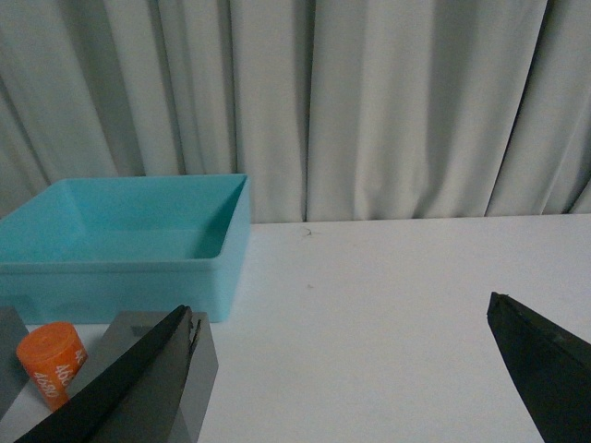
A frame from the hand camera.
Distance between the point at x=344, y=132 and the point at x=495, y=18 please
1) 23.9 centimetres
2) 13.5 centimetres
1) 23.9 centimetres
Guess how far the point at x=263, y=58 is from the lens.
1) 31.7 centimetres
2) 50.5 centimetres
2) 50.5 centimetres
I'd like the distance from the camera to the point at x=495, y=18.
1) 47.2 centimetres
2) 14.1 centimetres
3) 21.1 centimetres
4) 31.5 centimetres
1) 47.2 centimetres
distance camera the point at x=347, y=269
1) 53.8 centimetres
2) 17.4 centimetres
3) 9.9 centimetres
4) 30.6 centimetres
1) 53.8 centimetres
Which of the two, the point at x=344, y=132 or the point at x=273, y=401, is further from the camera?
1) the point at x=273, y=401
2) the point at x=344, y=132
2) the point at x=344, y=132
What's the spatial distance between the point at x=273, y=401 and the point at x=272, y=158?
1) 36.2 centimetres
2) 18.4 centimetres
1) 36.2 centimetres
